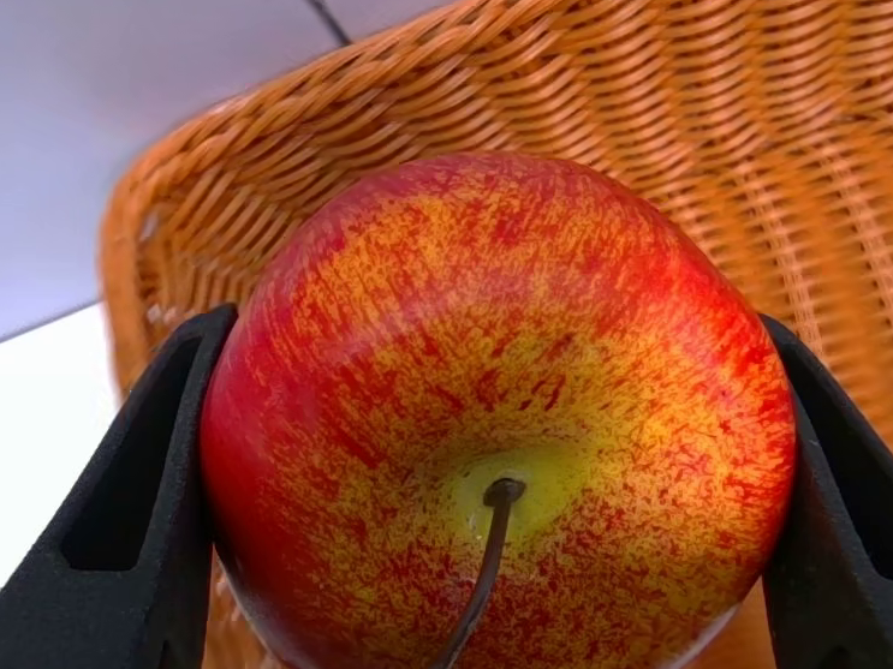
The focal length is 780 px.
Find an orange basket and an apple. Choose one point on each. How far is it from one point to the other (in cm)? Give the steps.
Orange basket: at (865, 95), depth ≈ 22.8 cm
Apple: at (498, 413), depth ≈ 7.9 cm
Gap in the image plane ≈ 15.2 cm
Depth gap = 22.8 − 7.9 = 14.9 cm
Distance = √(gap in the image plane² + depth gap²) = √(15.2² + 14.9²) = 21.3 cm
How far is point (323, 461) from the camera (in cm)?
8.1
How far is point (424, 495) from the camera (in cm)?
8.2
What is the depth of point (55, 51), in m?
0.193
